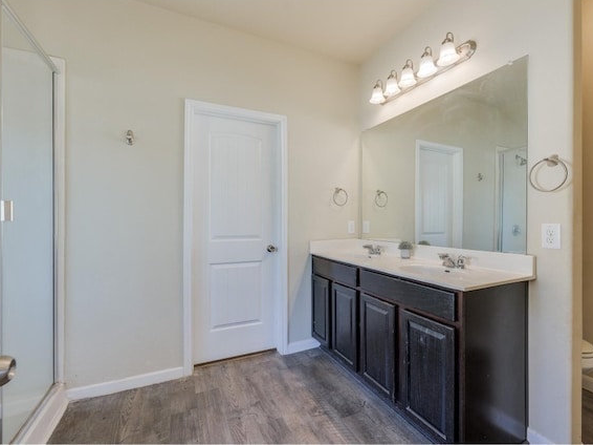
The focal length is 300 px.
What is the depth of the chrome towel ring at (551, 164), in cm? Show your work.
Endpoints: (527, 174), (570, 174)
Real size: about 20.8 cm
Size in pixels = 570 - 527 = 43 px
Distance from the camera = focal length * real size / size in pixels = 300 * 20.8 / 43 = 145.1 cm
